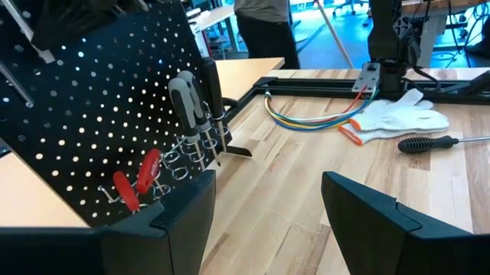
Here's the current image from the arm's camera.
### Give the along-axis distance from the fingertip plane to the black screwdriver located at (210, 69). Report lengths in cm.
The black screwdriver located at (210, 69): 29.6 cm.

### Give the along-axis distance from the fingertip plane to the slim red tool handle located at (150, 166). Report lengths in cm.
The slim red tool handle located at (150, 166): 22.0 cm.

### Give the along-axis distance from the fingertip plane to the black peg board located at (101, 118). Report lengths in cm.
The black peg board located at (101, 118): 21.0 cm.

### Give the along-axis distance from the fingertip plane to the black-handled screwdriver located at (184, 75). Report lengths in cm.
The black-handled screwdriver located at (184, 75): 26.3 cm.

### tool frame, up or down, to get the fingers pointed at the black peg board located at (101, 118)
In the end effector's frame, the vertical direction toward the black peg board located at (101, 118) is down.

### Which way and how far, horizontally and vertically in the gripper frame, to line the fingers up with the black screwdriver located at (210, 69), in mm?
In the gripper's own frame, pointing the fingers straight at the black screwdriver located at (210, 69) calls for a shift of 68 mm to the left and 26 mm up.

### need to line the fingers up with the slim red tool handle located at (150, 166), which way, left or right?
I'd say left.

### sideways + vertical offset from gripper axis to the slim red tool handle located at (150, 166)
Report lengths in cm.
To line the gripper up with the slim red tool handle located at (150, 166) in its own frame, it should move 14.9 cm to the left and 10.1 cm down.

